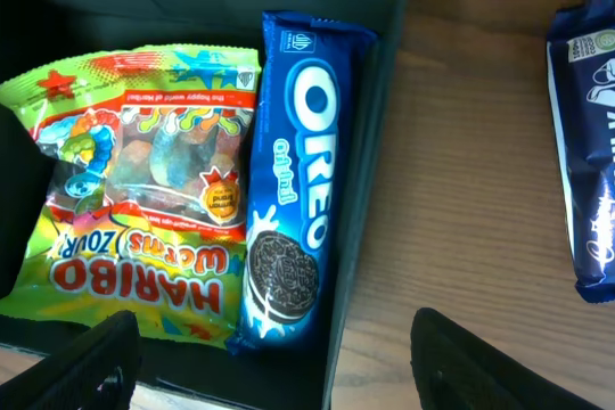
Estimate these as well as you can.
How far are the tips of the gripper jaws from the Haribo bag at 131,194?
6 inches
Tell me the end-effector-frame translation to the Oreo pack at 293,194.
0 inches to the right / 0 inches up / 4 inches forward
How far are the tips of the gripper jaws from the blue Dairy Milk bar at 598,148?
7 inches
